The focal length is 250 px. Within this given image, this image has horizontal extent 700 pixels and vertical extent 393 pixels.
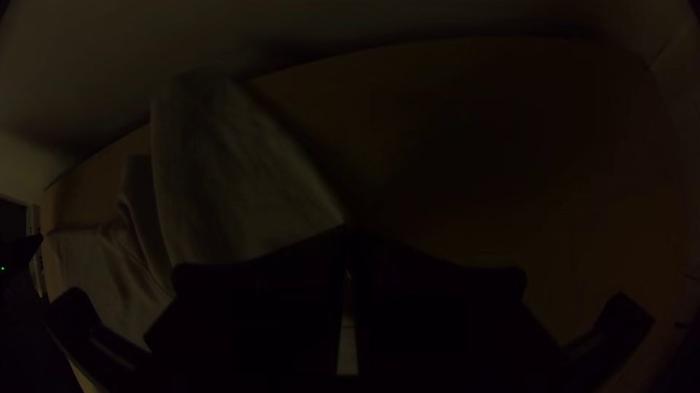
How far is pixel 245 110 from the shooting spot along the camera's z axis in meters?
0.117

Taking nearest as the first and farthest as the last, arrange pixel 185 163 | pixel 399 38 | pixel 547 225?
1. pixel 547 225
2. pixel 185 163
3. pixel 399 38

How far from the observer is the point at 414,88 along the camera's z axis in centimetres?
12.3

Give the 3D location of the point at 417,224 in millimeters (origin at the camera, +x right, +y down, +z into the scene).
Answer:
(31, 26, 108)

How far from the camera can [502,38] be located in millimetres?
122

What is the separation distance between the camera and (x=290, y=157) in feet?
0.363

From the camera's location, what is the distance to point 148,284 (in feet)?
0.352

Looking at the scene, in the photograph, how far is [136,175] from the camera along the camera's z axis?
121 mm

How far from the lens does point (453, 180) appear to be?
11.0 centimetres

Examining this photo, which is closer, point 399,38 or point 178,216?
point 178,216

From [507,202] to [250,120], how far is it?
13.2 cm

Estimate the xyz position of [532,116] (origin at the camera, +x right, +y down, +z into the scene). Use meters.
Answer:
(0.101, -0.027, 0.109)

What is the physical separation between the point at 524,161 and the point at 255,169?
0.133 metres

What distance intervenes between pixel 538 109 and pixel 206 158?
0.184 m

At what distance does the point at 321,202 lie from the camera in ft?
0.341

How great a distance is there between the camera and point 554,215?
95 mm

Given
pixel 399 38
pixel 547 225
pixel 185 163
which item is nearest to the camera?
pixel 547 225

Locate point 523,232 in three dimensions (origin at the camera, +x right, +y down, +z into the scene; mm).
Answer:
(85, 32, 97)

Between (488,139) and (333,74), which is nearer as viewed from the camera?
(488,139)

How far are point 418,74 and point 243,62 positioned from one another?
0.119 m

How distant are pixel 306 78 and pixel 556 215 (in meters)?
0.157

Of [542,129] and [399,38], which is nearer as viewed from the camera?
[542,129]

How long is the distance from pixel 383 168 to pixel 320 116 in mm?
43
